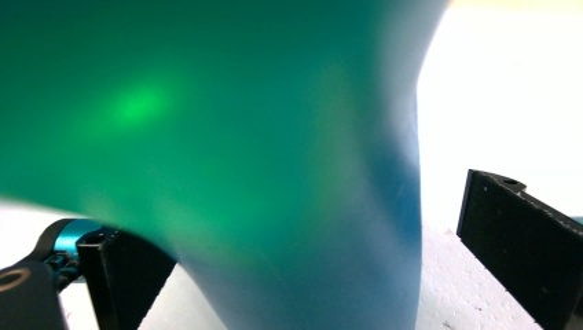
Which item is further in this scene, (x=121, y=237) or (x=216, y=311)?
(x=216, y=311)

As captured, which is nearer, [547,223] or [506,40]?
[547,223]

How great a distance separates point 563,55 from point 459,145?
0.116m

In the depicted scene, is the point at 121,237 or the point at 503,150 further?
the point at 503,150

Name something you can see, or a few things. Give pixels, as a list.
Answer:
- bottle [241, 138]

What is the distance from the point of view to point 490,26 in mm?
253

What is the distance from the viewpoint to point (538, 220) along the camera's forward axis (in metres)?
0.068

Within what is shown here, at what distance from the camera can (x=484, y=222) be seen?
0.085 meters

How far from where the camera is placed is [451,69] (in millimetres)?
227

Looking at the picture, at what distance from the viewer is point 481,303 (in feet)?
0.402

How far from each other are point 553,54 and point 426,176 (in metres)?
0.148

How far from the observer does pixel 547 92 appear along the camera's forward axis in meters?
0.191

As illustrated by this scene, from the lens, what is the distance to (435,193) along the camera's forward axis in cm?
16.1

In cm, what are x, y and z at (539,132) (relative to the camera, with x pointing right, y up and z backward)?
(14.4, 1.8, -17.2)

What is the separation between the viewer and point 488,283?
12.7 centimetres

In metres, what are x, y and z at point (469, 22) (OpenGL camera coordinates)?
(0.159, 0.127, -0.265)

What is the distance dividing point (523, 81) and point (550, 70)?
0.84 inches

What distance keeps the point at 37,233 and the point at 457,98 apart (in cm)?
30.6
